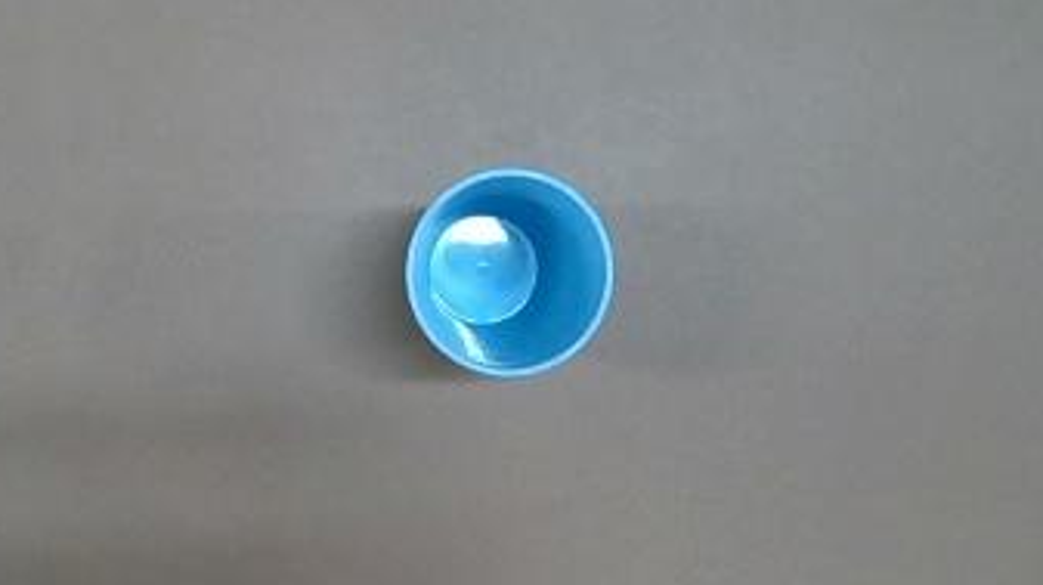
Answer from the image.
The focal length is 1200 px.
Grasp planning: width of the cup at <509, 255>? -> 9.3 centimetres
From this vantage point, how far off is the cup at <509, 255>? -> 57.0 centimetres
